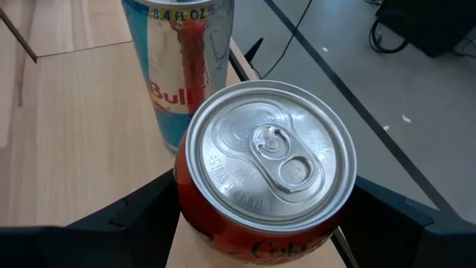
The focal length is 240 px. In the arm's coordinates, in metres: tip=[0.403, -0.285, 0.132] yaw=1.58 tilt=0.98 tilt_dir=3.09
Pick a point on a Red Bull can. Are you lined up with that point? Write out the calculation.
Red Bull can: pixel (182, 51)
Where the gripper would land if it went straight down: (259, 176)
Error right in the image ≈ -0.038 m
Error up in the image ≈ 0.049 m
Image right, in the arm's axes = (cos(yaw), sin(yaw)) = (cos(1.58), sin(1.58)) = (-0.009, 1.000)
Image up, in the arm's axes = (-sin(yaw), cos(yaw)) = (-1.000, -0.009)
Move = error right * image right + error up * image up = -0.038 * (-0.009, 1.000) + 0.049 * (-1.000, -0.009) = (-0.049, -0.038) m
Target = tip + move = (0.403, -0.285) + (-0.049, -0.038) = (0.354, -0.323) m
Distance to move = sqrt((-0.049)^2 + (-0.038)^2) = 0.062 m
Lined up (within 0.02 m)? 0.062 >= 0.02, so no
